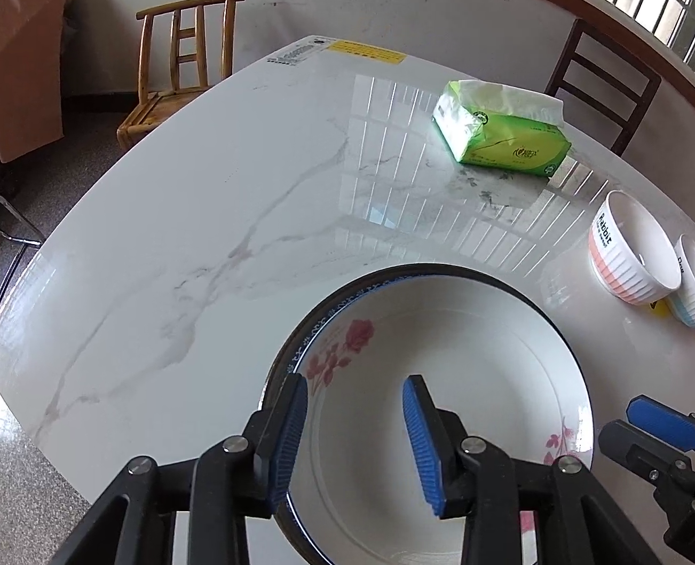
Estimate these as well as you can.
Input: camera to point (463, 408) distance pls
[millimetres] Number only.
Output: 170
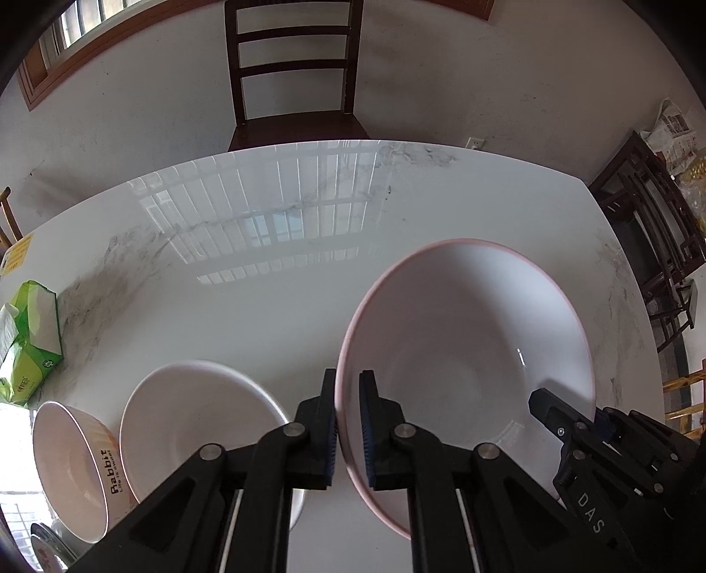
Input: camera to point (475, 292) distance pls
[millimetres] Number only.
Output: 151
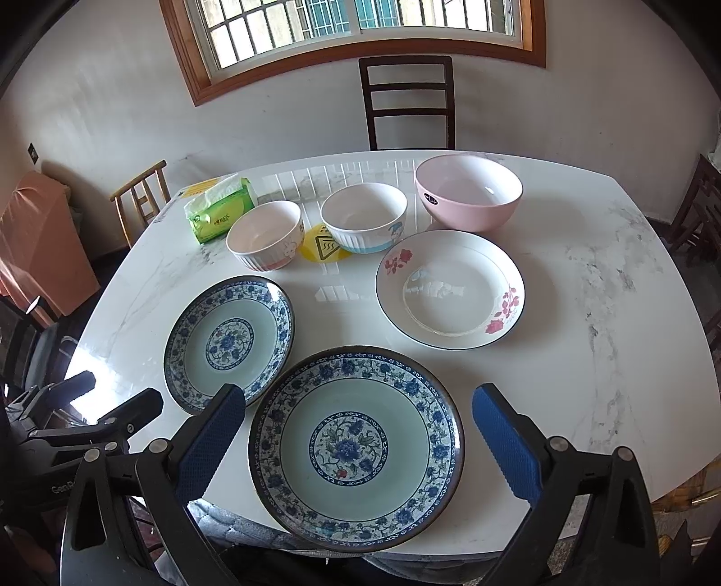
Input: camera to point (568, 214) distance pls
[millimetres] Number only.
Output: 374
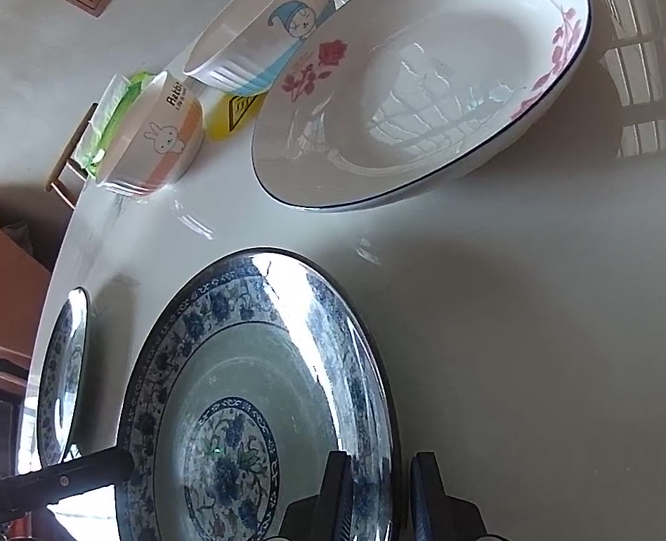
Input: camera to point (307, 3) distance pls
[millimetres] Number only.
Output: 230
